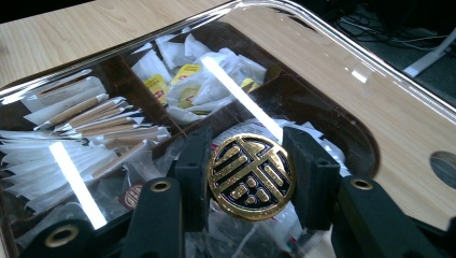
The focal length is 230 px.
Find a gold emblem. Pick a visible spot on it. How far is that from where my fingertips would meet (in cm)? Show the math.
Where the fingertips would meet: at (246, 142), depth ≈ 11.2 cm
Gold emblem: at (251, 170), depth ≈ 8.9 cm
Forward = object depth - fingertip depth = 8.9 - 11.2 = -2.3 cm
Right of the fingertips ≈ 0.0 cm
Down from the fingertips ≈ 0.9 cm
Distance = √(forward² + right² + down²) = √((-2.3)² + 0.0² + 0.9²) = 2.5 cm
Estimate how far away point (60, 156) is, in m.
0.18
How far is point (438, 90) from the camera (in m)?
1.30
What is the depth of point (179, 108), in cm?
22.0
